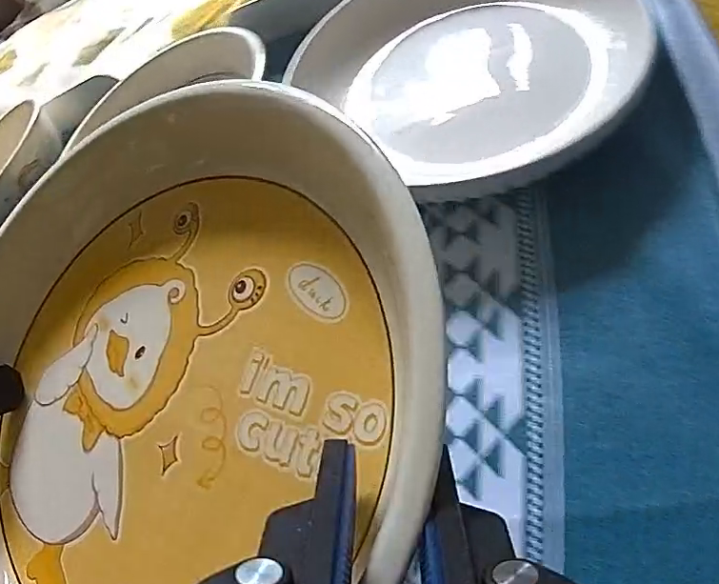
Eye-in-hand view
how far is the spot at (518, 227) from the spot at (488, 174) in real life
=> 29 millimeters
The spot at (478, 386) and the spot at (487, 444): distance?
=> 21 millimeters
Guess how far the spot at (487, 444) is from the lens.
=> 184 millimeters
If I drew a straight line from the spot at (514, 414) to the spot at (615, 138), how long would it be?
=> 118 millimeters
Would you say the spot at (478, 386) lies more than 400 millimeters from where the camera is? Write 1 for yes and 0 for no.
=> 0
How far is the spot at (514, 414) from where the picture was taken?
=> 185 millimeters
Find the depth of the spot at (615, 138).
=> 213 millimeters
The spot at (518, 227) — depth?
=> 216 millimeters
